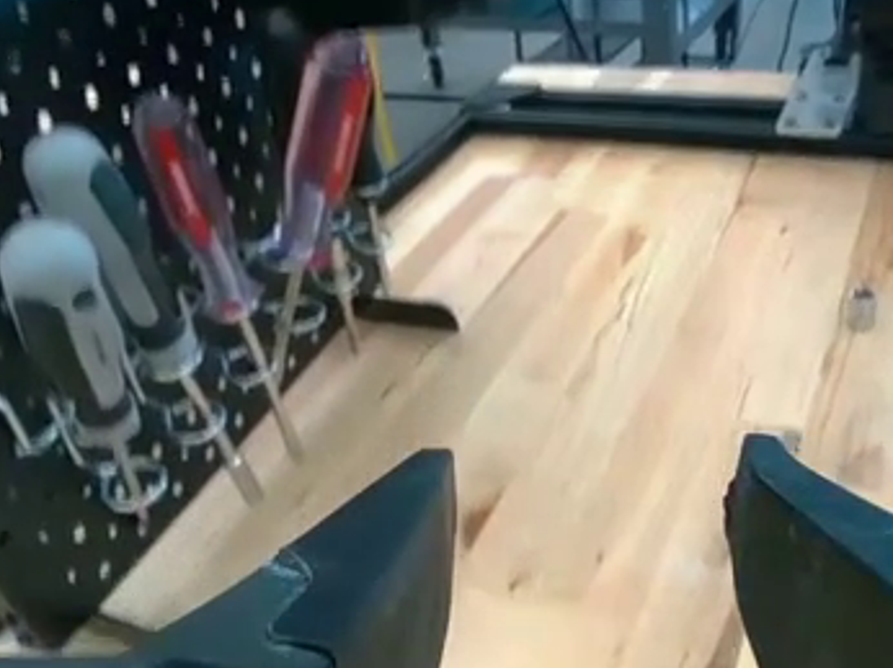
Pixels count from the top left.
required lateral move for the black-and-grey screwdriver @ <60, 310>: left
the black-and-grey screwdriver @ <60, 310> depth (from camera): 278 mm
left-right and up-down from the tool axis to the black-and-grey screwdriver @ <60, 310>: 162 mm left, 29 mm down
